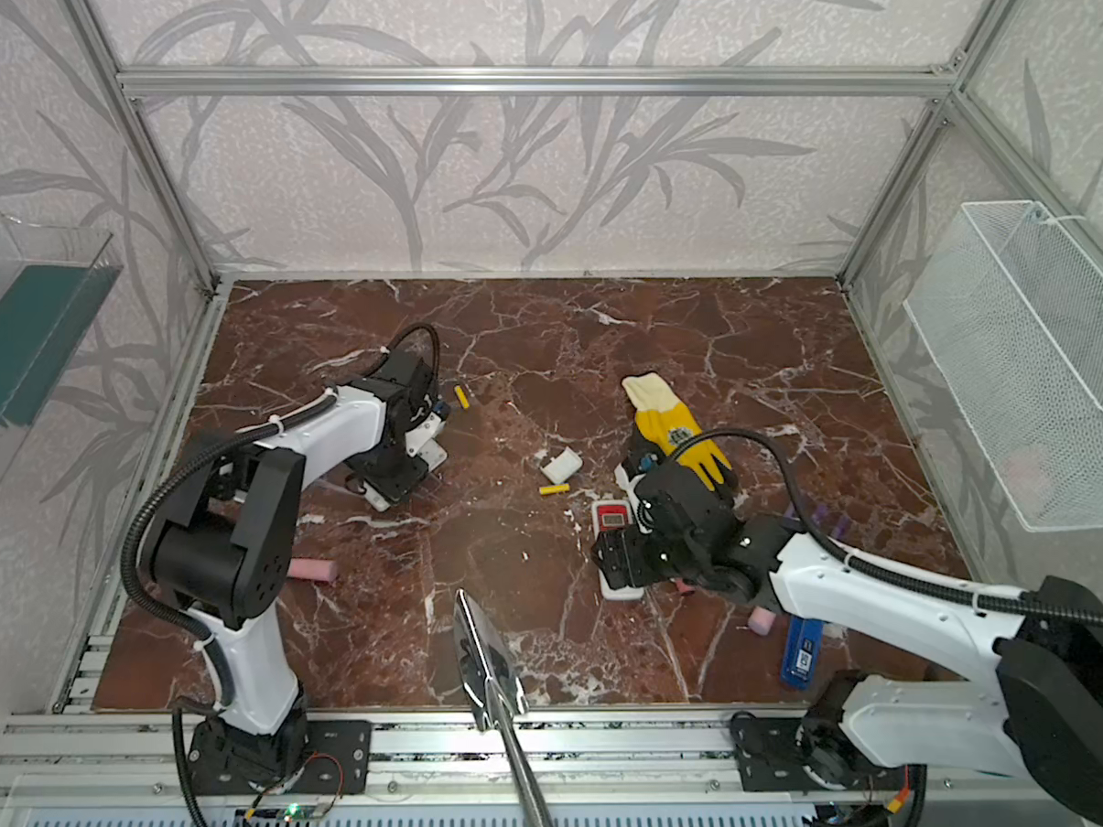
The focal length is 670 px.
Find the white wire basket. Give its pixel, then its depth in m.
(1038, 402), 0.818 m
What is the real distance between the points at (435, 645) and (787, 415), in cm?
63.6
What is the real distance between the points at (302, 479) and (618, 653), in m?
0.51
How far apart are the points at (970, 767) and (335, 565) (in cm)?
68.6
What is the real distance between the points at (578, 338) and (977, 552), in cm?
65.7
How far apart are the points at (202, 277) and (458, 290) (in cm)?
47.4
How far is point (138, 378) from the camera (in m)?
1.08
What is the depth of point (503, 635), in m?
0.85
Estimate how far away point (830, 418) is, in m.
1.06
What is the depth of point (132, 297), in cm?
105.9
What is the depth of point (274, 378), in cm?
110.7
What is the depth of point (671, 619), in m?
0.86
